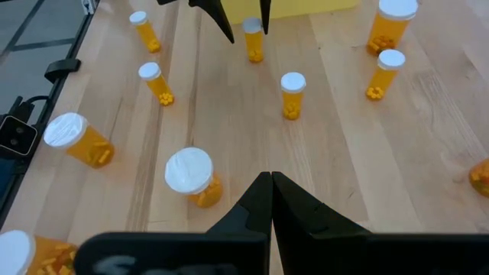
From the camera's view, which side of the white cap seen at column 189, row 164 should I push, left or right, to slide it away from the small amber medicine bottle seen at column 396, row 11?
right
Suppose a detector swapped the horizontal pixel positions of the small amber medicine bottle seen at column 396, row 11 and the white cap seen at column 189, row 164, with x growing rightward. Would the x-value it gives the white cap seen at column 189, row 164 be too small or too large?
too large
